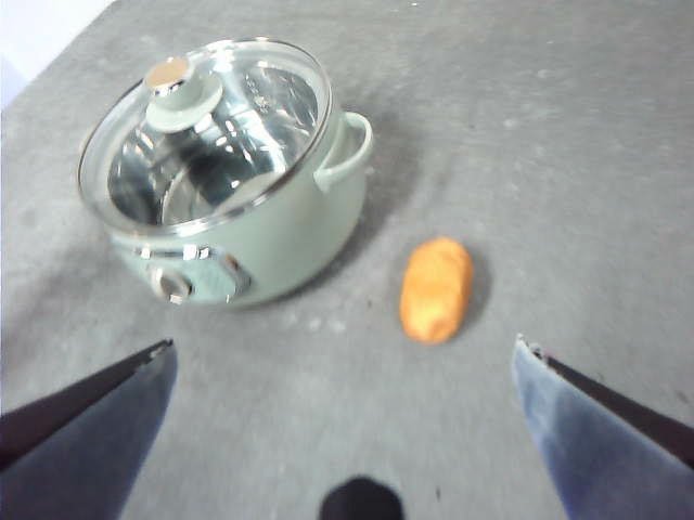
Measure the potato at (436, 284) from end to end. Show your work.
Real size ≈ 8.9 cm
Edge pixels: (427, 342), (445, 237)
Size in the image = √((445 - 427)² + (342 - 237)²) = 107 px
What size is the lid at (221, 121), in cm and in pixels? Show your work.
Real size ≈ 22.8 cm
Edge pixels: (112, 226), (298, 48)
Size in the image = √((298 - 112)² + (226 - 48)²) = 257 px
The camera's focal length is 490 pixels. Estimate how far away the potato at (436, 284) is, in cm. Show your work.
Depth = focal length × real size / size in the image = 490 × 8.9 / 107 = 40.8 cm
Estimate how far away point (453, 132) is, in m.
0.544
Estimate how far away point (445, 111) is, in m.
0.566
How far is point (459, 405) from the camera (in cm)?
38.4
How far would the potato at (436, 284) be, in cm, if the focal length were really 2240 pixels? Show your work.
Depth = focal length × real size / size in the image = 2240 × 8.9 / 107 = 186.3 cm
